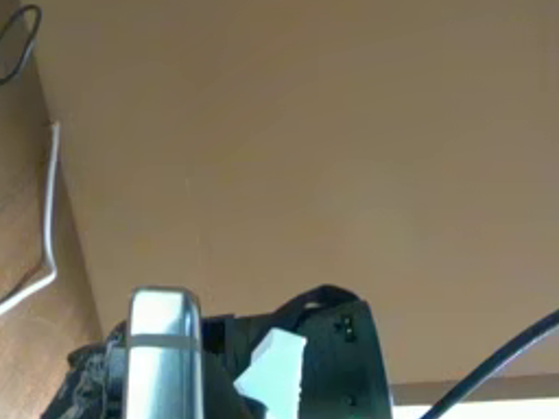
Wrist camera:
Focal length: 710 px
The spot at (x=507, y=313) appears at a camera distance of 102.7 cm.
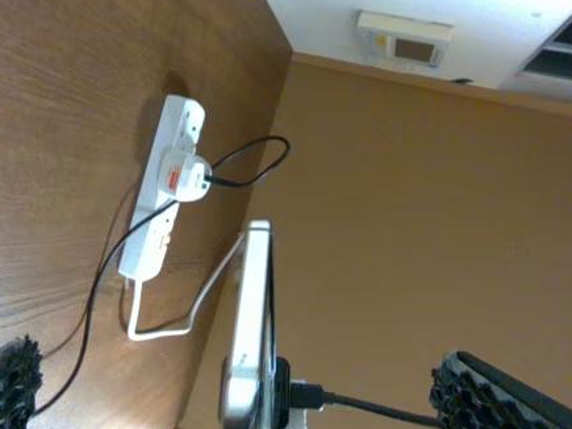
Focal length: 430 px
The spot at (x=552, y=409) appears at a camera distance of 7.1 cm.
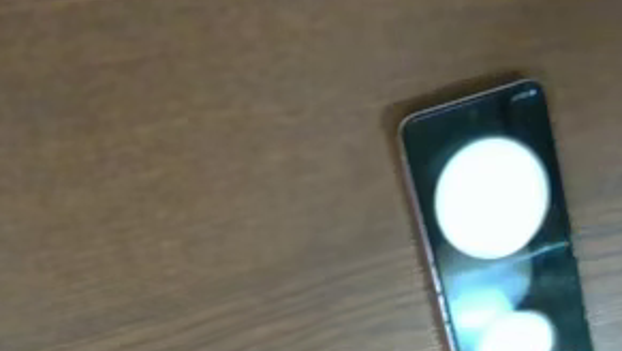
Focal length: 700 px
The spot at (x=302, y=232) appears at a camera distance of 30.9 cm.
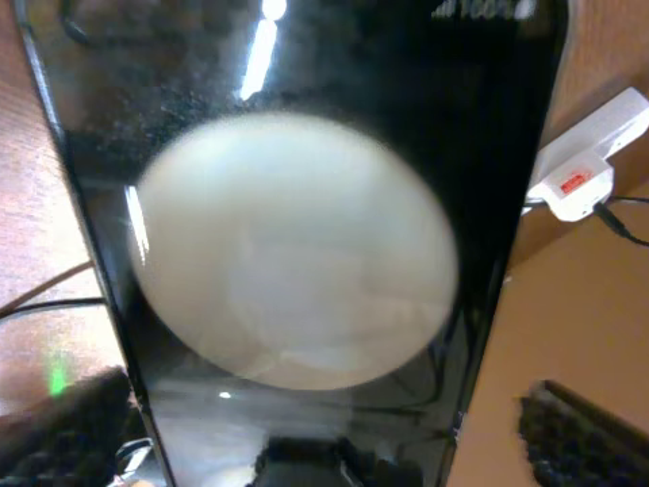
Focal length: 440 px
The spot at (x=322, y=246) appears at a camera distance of 7.3 cm.
